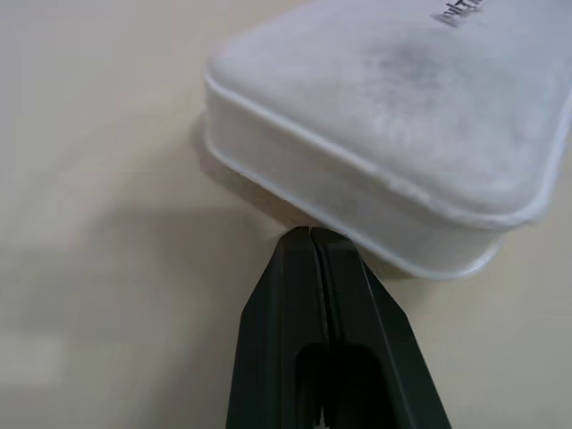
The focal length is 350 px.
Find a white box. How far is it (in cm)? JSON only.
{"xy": [407, 121], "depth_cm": 7.7}
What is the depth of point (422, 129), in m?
0.08
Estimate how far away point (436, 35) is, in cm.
10.6
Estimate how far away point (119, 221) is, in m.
0.10
